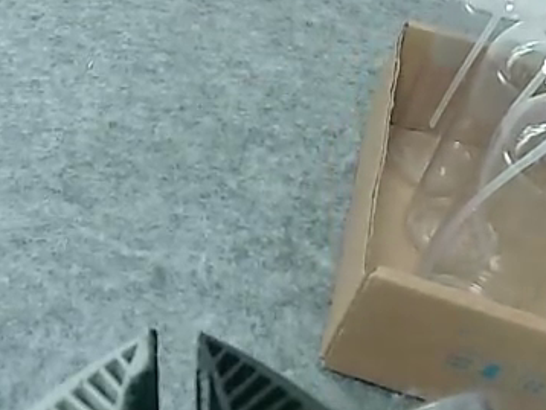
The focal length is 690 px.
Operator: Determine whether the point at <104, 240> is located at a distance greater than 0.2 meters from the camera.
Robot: Yes.
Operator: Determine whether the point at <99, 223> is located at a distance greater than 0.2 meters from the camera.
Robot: Yes.
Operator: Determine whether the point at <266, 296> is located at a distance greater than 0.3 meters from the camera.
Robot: No.
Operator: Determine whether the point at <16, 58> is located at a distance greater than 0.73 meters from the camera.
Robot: No.
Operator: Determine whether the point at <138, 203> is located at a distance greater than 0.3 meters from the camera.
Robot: No.
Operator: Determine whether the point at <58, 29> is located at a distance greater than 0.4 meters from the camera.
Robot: No.
